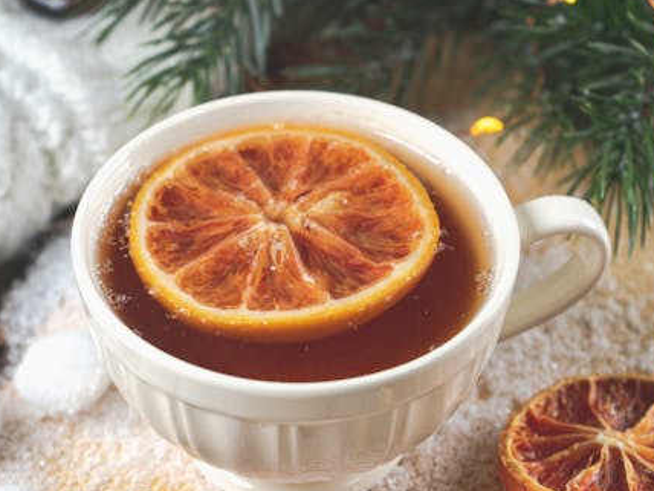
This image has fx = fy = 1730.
For the white ceramic cup at x=329, y=412, is its width over 6 cm?
=> Yes.
What's the depth of the white ceramic cup at x=329, y=412 in this frame? Tell me briefly.
=> I'd estimate 32.7 cm.
What length does the dried orange slice at x=280, y=231 have? Tell me briefly.
=> It comes to about 6.4 cm.
